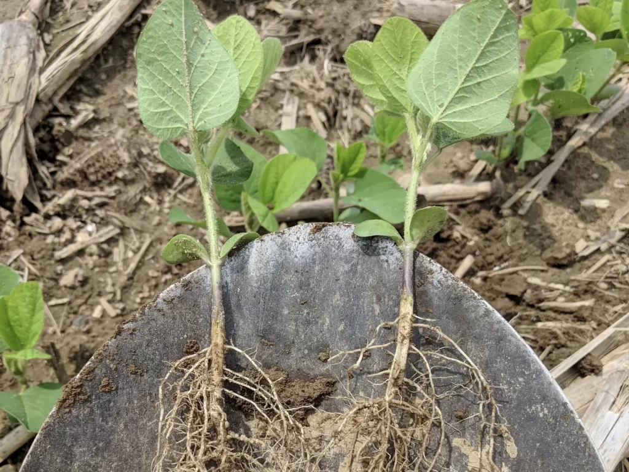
Given the wood debris stick at (x=86, y=242) and the green foliage at (x=378, y=230), return the one closer to the camera.
=> The green foliage.
larger object among the green foliage at (x=378, y=230) and the wood debris stick at (x=86, y=242)?
=> The wood debris stick.
Find the real distance, not the image one, between the green foliage at (x=378, y=230) and the broad oval leaf at (x=242, y=55). Report lengths in cm.
=> 10.2 centimeters.
depth of the broad oval leaf at (x=242, y=55)
Report lengths in cm.
=> 32.8 centimeters.
